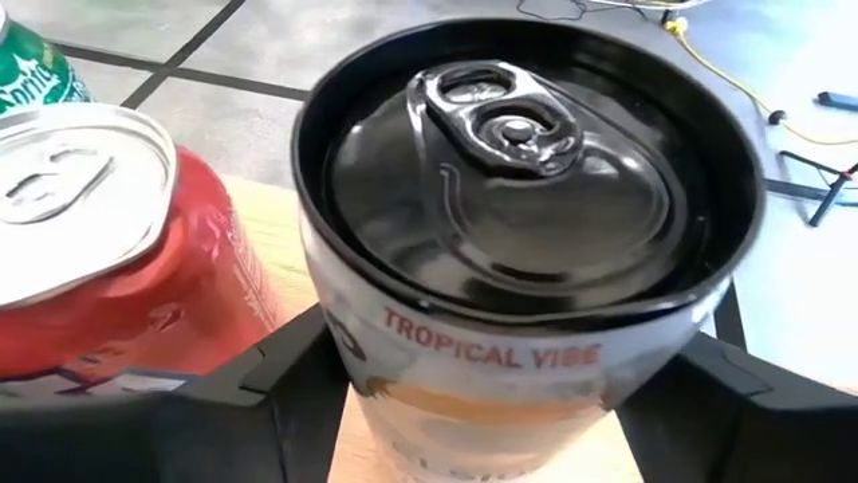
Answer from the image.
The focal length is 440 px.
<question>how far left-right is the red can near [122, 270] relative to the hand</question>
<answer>For the red can near [122, 270]: 7.1 cm to the left.</answer>
